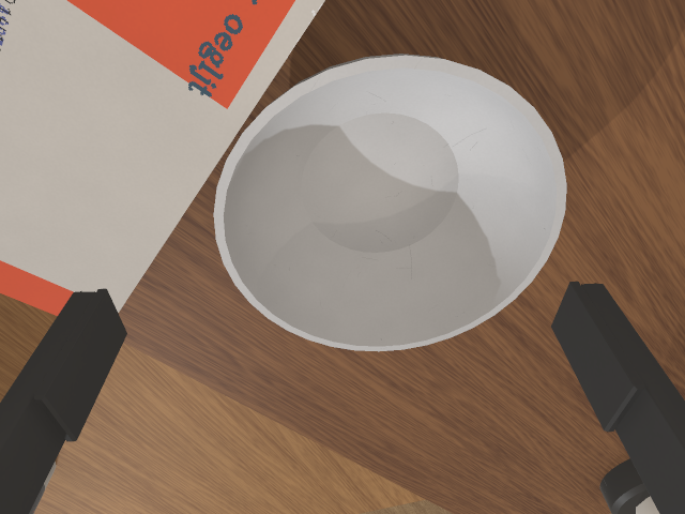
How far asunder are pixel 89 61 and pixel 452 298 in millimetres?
144

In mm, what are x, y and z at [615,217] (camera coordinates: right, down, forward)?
(115, -16, 186)

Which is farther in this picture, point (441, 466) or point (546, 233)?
point (441, 466)

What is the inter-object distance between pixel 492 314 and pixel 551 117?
0.244ft

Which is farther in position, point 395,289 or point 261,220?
point 395,289

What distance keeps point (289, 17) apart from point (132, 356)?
195 mm

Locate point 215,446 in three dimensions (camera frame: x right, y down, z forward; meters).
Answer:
(-0.083, 0.124, 0.291)

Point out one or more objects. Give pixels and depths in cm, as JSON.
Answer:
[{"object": "bowl", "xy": [390, 202], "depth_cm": 17.4}]

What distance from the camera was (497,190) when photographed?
0.161 meters

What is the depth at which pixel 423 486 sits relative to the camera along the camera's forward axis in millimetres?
331

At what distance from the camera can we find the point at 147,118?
0.119 meters

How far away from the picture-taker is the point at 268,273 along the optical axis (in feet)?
0.554

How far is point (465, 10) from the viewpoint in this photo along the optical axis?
13.7cm

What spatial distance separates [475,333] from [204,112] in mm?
170

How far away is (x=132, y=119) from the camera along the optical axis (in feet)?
0.392

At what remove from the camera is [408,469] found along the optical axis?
314 mm

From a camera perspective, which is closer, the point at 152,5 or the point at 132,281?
the point at 152,5

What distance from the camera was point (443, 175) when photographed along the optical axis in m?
0.167
